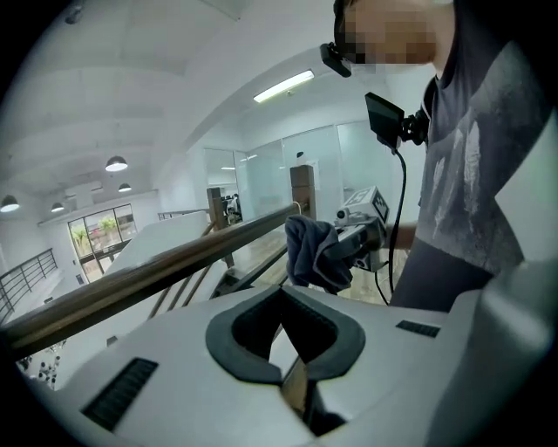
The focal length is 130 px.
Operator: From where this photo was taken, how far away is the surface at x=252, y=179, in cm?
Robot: 350.6 centimeters
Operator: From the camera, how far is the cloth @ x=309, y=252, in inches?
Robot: 6.3 inches
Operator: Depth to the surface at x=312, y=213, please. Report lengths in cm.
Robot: 100.2 centimeters
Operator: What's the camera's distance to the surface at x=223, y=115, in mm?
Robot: 1327 millimeters
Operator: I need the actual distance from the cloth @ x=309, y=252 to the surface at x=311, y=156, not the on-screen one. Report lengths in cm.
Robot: 285.2 centimeters
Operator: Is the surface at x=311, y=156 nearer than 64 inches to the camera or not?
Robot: no
